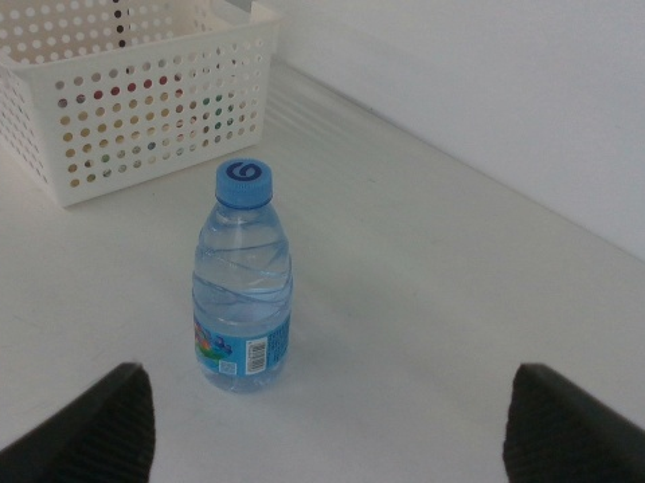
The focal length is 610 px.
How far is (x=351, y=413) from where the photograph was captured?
1.365 feet

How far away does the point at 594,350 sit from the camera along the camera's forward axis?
483mm

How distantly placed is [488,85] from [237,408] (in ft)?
1.424

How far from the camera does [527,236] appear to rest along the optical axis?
1.939 feet

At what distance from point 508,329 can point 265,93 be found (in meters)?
0.350

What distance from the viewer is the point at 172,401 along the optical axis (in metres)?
0.410

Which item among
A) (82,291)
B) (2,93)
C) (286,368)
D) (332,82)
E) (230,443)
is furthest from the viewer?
(332,82)

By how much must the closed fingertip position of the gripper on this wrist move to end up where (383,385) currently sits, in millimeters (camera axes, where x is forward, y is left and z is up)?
(318, -41, -72)

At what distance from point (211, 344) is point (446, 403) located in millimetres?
172

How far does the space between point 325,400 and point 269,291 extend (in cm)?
10.7

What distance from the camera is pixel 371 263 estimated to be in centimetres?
53.9

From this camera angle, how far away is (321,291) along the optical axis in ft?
1.661

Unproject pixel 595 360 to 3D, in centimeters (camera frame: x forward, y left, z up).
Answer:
(47.6, -20.9, -9.1)

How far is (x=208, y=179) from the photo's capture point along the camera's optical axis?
617 mm

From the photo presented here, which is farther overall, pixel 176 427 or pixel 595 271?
pixel 595 271

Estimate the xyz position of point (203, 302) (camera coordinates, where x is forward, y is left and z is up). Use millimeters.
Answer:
(366, 72, -37)

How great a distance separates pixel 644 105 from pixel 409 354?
12.08 inches

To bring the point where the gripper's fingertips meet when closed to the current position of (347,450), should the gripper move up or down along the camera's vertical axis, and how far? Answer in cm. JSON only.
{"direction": "down", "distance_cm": 10.4}

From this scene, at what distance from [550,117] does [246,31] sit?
1.017 ft

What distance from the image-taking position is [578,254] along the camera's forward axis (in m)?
0.576

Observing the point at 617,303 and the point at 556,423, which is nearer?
the point at 556,423

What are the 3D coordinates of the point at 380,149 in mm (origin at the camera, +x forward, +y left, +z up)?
(695, -67, 105)

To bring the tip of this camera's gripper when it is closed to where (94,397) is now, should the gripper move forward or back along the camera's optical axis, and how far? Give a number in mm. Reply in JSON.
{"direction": "back", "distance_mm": 22}

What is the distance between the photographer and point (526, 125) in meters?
0.636

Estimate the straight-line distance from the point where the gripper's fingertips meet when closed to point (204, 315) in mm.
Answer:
263

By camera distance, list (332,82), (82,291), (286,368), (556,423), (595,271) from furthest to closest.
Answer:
(332,82), (595,271), (82,291), (286,368), (556,423)

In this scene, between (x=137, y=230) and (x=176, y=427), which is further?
(x=137, y=230)
